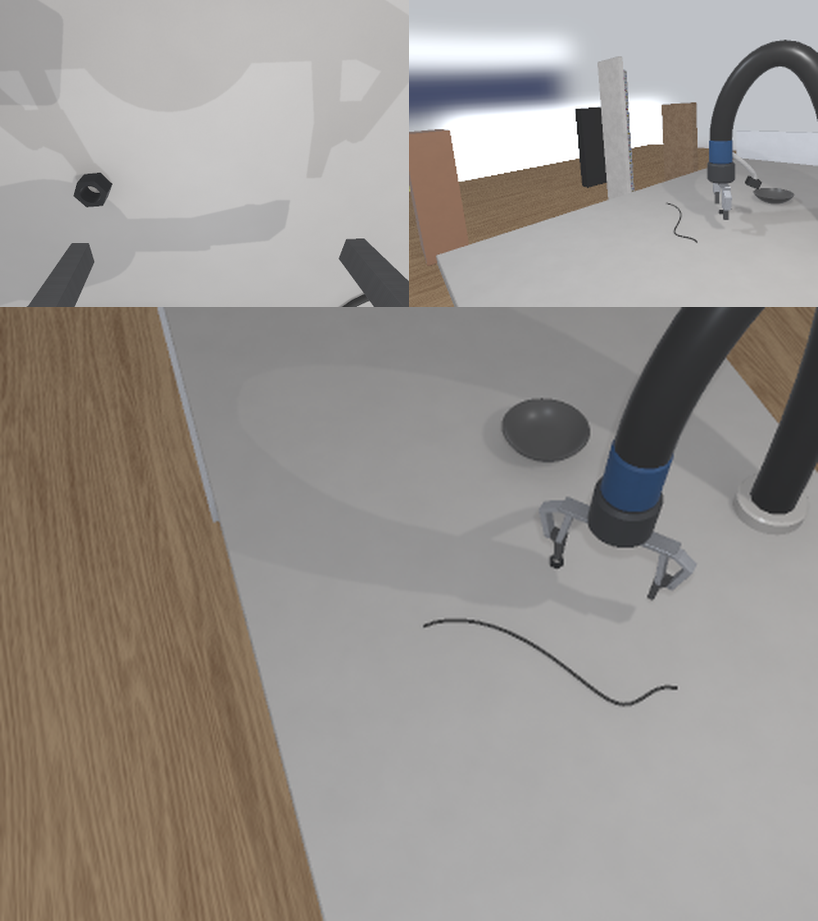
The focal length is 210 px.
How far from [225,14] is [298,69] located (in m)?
0.039

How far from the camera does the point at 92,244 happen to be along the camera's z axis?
0.133m

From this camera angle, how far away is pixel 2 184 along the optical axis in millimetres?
109

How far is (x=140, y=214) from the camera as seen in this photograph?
125mm

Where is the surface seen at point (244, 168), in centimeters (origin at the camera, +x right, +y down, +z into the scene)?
(2.0, 0.8, 11.5)

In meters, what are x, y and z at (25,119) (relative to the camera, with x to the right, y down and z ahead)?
(-0.088, -0.017, 0.093)

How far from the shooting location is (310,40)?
0.293 ft

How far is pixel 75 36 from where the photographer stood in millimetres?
80

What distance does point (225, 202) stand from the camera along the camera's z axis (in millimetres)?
125

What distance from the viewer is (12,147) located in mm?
99

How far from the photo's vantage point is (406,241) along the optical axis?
0.148 m

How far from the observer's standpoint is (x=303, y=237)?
0.465 ft

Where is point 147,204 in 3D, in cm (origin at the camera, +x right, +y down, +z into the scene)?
(-3.4, 3.0, 12.2)
